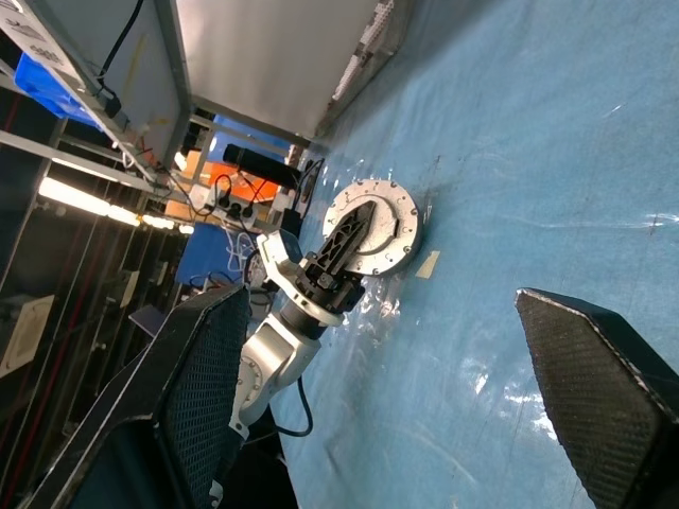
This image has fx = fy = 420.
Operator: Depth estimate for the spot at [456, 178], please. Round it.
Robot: 33 centimetres from the camera.
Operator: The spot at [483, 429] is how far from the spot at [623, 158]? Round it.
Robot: roughly 15 centimetres
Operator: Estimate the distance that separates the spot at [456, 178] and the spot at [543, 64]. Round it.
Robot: About 10 centimetres apart.
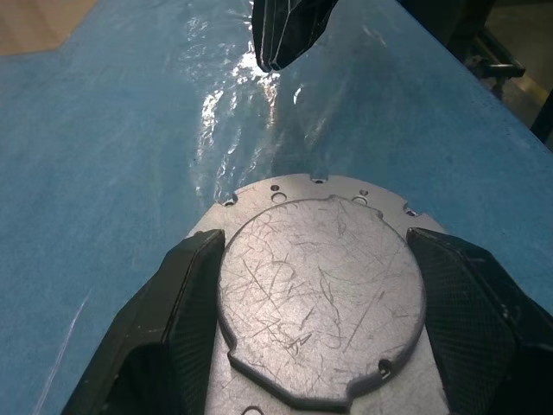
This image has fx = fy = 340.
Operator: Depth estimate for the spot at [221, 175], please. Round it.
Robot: 19 centimetres from the camera.
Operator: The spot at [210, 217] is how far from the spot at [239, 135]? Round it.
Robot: roughly 11 centimetres
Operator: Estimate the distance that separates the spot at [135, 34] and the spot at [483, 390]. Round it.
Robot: About 38 centimetres apart.
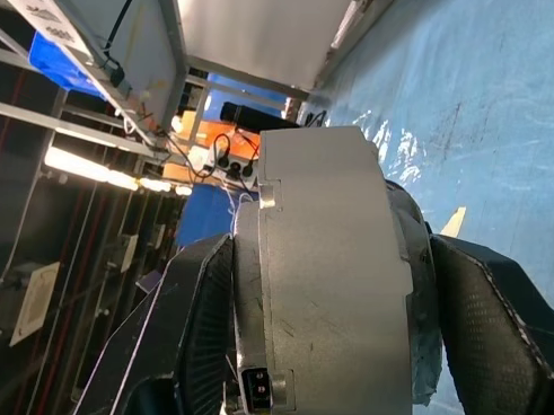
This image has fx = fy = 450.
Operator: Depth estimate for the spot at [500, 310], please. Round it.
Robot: 7 centimetres from the camera.
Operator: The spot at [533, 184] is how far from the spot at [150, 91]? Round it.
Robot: roughly 88 centimetres
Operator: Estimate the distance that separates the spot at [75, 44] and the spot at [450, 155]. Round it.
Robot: About 46 centimetres apart.
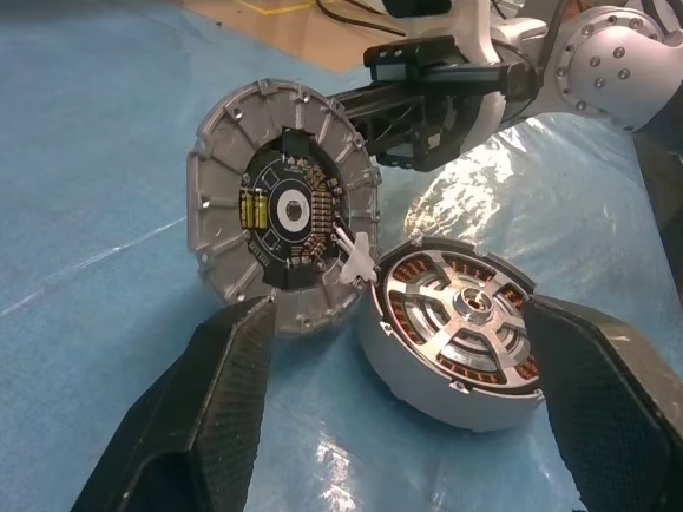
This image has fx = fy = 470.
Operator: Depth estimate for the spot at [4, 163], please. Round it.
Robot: 25 centimetres from the camera.
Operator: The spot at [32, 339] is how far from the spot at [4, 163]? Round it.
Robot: roughly 13 centimetres
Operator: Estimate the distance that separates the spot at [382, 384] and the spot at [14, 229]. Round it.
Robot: About 18 centimetres apart.
